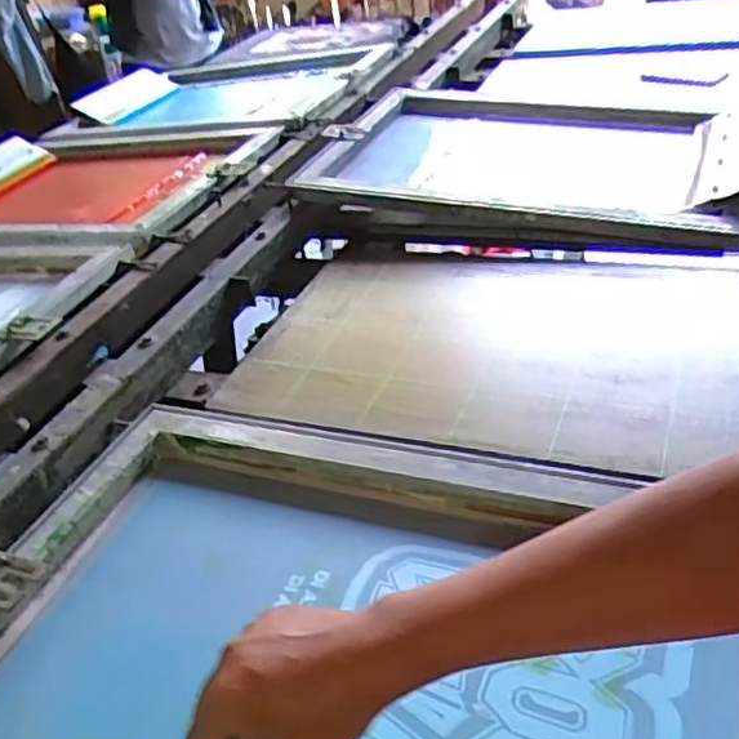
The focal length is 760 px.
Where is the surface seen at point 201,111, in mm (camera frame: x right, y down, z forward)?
(-395, -604, 1810)

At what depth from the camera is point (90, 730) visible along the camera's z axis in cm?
54.5

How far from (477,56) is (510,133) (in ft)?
2.09

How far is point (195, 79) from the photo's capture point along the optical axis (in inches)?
79.03

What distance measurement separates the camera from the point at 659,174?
55.56 inches

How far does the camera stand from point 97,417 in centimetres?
81.5

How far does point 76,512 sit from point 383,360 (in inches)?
14.78

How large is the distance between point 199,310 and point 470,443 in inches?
16.44

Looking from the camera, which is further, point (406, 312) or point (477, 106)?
point (477, 106)

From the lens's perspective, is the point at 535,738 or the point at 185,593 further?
the point at 185,593

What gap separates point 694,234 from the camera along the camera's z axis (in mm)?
1030

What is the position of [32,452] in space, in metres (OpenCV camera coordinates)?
(-0.346, 0.085, 0.772)

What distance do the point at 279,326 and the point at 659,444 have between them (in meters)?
0.49

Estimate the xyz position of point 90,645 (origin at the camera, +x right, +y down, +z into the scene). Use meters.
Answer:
(-0.228, 0.226, 0.606)

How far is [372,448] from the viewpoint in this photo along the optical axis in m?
0.72

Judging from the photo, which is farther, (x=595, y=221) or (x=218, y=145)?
(x=218, y=145)

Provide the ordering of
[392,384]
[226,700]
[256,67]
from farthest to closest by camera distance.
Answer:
[256,67] > [392,384] > [226,700]

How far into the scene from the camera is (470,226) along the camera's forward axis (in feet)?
3.69

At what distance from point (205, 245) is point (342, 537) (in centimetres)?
68.4

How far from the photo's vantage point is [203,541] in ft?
2.24

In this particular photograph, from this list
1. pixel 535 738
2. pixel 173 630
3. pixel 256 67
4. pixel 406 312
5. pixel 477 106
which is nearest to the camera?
pixel 535 738

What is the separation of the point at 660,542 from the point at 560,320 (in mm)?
587

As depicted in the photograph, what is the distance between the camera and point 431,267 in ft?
3.40
